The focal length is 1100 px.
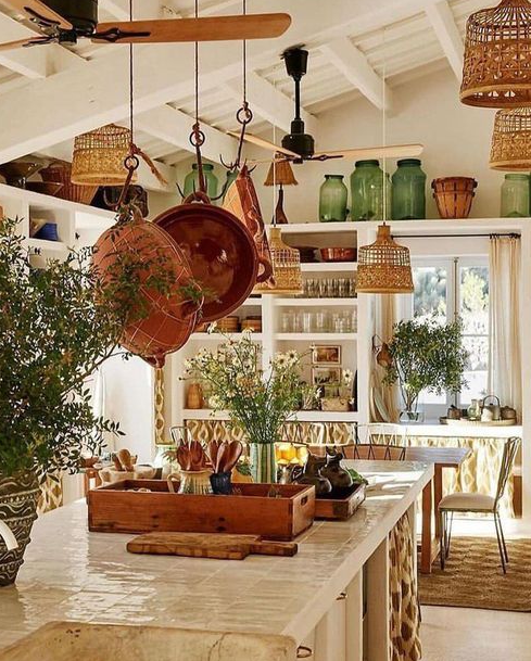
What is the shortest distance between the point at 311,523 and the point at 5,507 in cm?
136

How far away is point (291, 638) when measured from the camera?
251 cm

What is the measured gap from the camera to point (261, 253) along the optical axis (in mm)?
4322

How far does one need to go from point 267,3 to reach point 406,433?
4.70 m

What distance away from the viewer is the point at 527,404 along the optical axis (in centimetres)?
935

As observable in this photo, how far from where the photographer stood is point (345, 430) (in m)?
9.80

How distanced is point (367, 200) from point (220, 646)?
25.1 feet

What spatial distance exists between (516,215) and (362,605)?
6.00 m

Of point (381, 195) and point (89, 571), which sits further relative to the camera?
point (381, 195)

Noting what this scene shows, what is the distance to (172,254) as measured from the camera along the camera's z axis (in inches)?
126

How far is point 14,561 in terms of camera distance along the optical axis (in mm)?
2976

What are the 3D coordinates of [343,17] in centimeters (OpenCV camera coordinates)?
(41, -166, 585)

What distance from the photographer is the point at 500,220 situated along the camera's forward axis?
9415mm

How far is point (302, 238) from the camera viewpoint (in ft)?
34.1

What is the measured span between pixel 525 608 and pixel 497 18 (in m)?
3.91

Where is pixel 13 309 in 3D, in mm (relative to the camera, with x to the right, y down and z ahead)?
(-639, -52, 2763)

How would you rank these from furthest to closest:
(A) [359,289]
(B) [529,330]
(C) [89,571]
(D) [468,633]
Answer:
(B) [529,330]
(A) [359,289]
(D) [468,633]
(C) [89,571]

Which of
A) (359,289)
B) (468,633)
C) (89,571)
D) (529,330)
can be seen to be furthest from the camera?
(529,330)

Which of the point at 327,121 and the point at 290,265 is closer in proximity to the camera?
the point at 290,265

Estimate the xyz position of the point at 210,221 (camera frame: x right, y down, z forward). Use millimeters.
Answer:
(-197, -385, 3889)

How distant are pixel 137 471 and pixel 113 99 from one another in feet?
6.96

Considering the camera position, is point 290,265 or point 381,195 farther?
point 381,195

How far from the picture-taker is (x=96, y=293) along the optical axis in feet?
9.52
